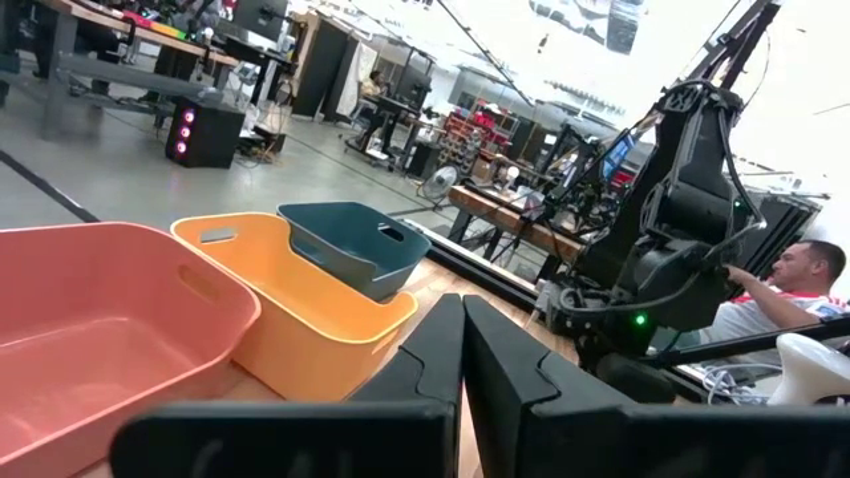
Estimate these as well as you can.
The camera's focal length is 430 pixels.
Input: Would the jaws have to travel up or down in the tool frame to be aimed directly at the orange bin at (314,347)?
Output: down
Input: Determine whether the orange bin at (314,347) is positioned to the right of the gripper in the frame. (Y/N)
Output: N
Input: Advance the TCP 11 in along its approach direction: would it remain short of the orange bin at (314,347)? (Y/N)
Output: N
